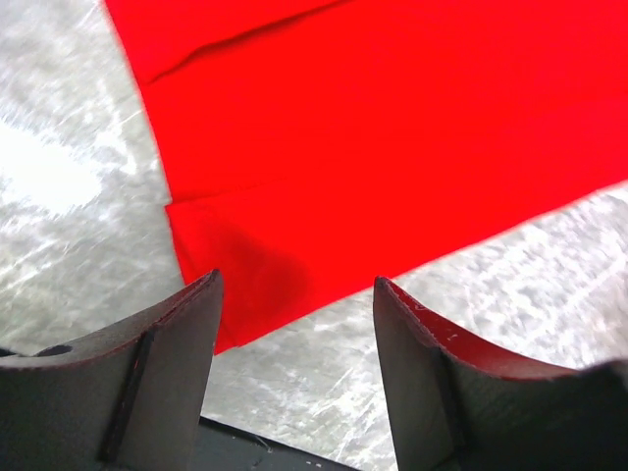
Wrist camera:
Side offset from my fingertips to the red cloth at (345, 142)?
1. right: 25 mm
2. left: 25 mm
1
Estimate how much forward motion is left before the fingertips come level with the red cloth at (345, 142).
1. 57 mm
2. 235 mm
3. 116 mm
3
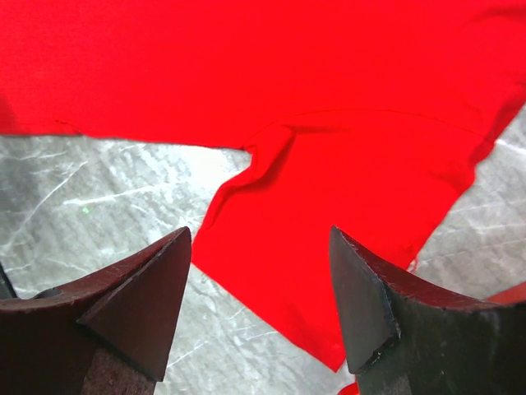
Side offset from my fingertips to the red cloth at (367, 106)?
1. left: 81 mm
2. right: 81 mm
2
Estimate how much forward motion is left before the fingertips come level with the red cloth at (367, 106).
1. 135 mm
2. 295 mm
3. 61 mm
1
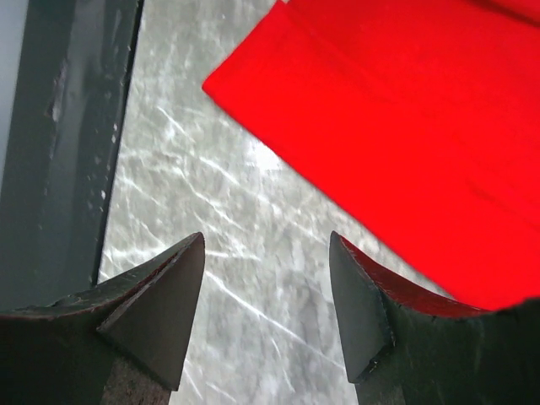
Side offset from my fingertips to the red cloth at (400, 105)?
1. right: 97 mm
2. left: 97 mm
1
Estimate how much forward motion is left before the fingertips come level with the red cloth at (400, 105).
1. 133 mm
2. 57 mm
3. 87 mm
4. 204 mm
1
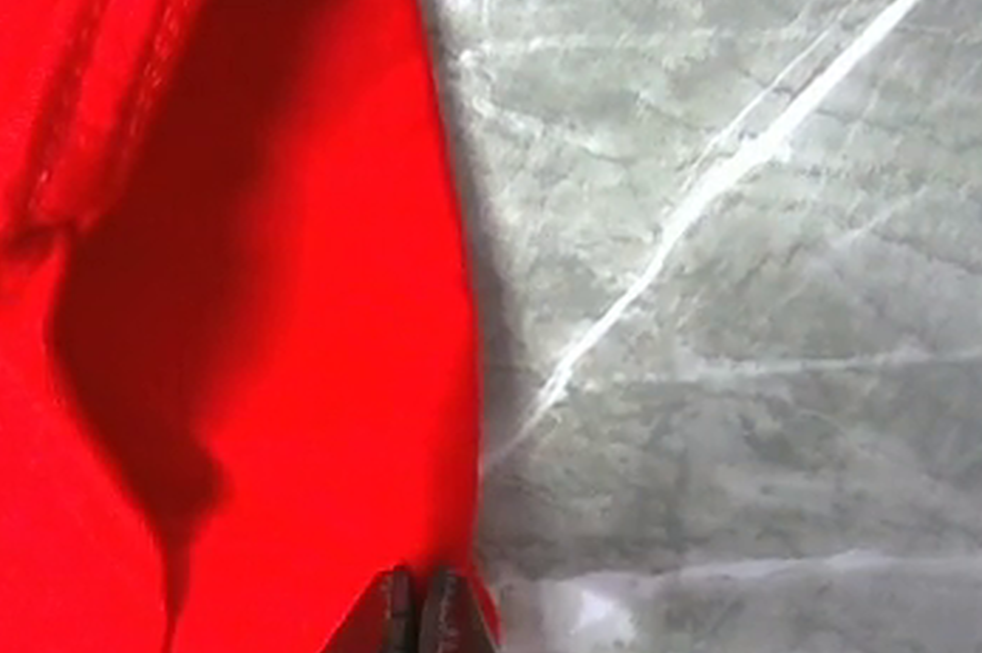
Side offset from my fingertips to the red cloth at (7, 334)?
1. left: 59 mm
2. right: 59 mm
1
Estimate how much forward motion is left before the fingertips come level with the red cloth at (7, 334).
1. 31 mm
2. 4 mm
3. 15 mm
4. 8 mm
1
